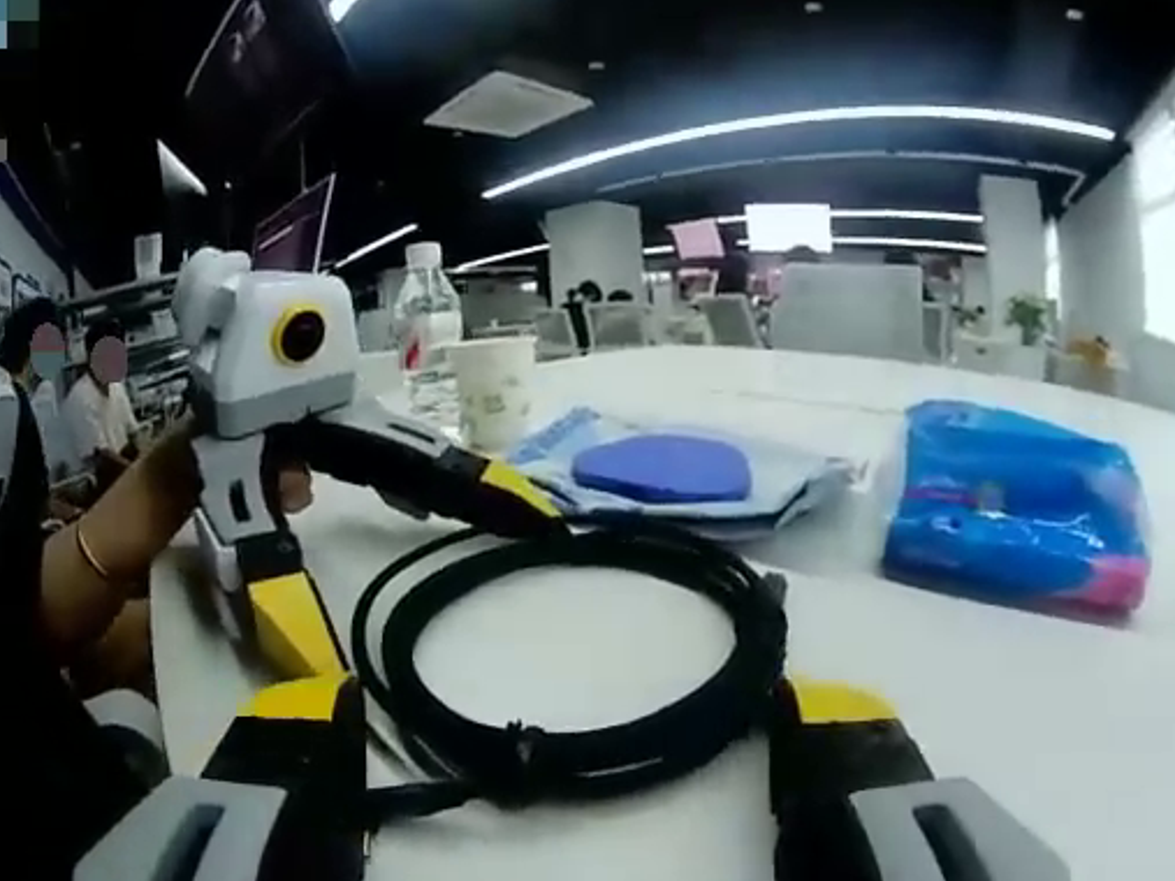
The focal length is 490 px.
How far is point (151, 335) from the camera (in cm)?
314.8
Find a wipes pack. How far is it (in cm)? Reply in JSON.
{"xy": [666, 464], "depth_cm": 26.8}
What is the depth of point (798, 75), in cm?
237.8
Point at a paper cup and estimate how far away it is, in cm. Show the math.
Position in the image: (497, 395)
Endpoints: (458, 399), (529, 391)
Apparent span = sqrt((529 - 458)^2 + (399 - 391)^2) = 71 px
Physical span: about 5.4 cm
Depth = focal length * physical span / apparent span = 490 * 5.4 / 71 = 37.3 cm
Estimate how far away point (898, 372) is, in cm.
67.1
